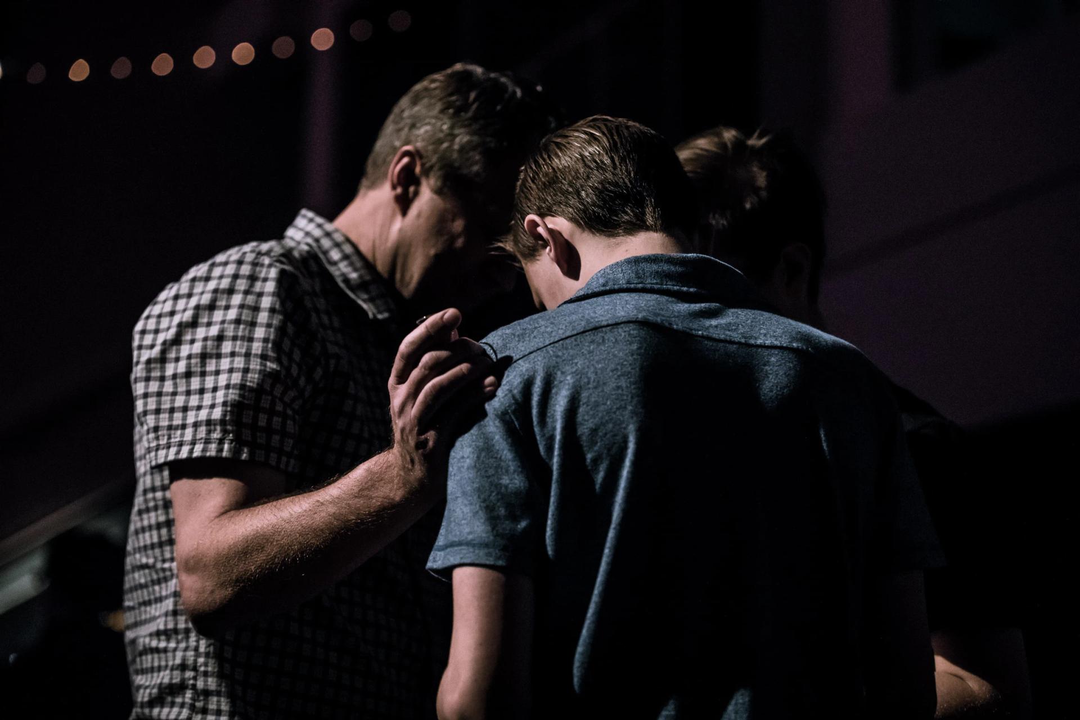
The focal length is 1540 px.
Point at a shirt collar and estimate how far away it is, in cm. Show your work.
Pixel: (674, 279)
Opposite edges: (592, 277), (752, 283)
Size in pixels = sqrt((752 - 592)^2 + (283 - 277)^2) = 160 px
Physical size: about 16.0 cm
Distance = focal length * physical size / size in pixels = 1540 * 16.0 / 160 = 154.0 cm
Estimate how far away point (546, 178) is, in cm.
167.0
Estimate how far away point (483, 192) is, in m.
2.242
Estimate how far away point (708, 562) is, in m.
1.451
